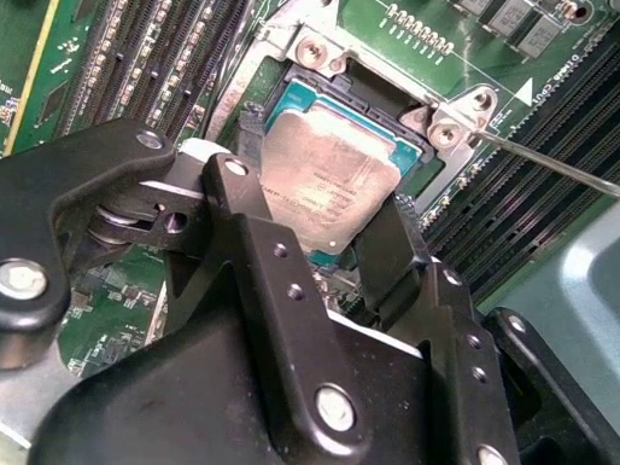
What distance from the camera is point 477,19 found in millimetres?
128

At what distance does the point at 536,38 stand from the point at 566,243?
8.0 centimetres

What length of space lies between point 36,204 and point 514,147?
11.4cm

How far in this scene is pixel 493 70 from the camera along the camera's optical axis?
136 mm

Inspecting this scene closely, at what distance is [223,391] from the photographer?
0.06m

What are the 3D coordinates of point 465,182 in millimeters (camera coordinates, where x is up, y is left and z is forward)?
(16, -50, 157)

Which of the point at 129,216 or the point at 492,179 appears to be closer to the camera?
the point at 129,216

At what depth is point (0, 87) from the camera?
0.13m

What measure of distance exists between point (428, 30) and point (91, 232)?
10.0 cm

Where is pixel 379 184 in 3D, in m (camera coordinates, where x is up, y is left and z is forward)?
(0.015, -0.021, 0.147)

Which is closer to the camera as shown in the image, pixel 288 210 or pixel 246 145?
pixel 246 145

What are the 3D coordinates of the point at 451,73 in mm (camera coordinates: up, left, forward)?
(45, -40, 136)

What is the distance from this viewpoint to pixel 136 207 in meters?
0.10

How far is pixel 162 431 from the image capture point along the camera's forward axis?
54 millimetres

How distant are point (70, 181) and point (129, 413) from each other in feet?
0.14

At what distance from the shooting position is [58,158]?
8.3cm

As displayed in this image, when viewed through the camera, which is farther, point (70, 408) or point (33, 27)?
point (33, 27)

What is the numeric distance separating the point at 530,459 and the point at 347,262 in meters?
0.09

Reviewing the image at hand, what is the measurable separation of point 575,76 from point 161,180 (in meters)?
0.12

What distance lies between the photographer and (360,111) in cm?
13.9

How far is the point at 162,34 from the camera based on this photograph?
124mm

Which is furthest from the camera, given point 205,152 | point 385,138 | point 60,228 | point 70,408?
point 385,138

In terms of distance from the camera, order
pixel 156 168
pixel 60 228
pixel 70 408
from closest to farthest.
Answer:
pixel 70 408
pixel 60 228
pixel 156 168
